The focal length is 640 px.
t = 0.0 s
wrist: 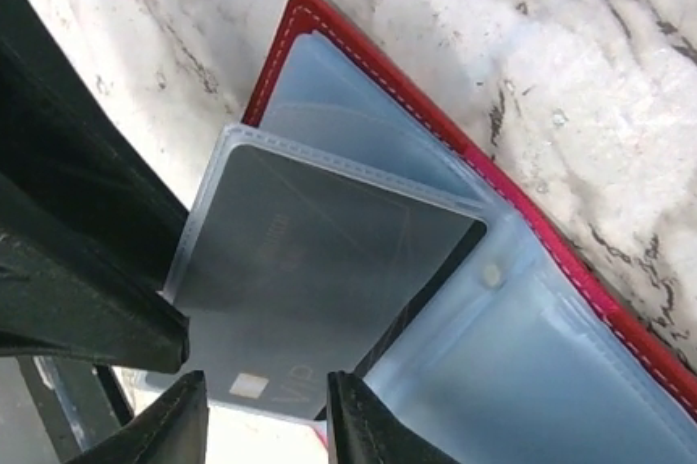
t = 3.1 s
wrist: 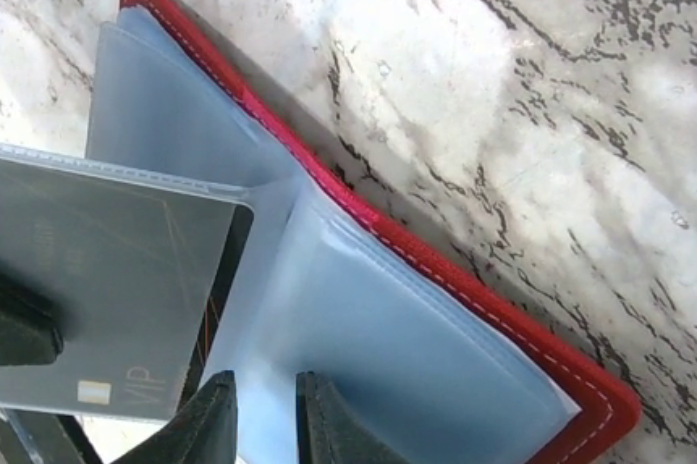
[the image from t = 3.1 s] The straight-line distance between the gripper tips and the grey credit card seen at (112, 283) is four centimetres.
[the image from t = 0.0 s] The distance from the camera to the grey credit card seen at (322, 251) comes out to thirteen centimetres.
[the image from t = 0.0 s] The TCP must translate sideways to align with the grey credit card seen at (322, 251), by one centimetre right.
